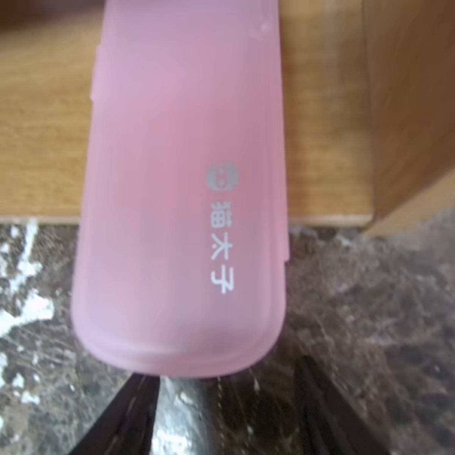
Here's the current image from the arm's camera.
the pink pencil case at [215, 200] along-axis distance ahead of gripper (m) = 0.02
Own-frame vertical fingertip shift toward the pink pencil case = up
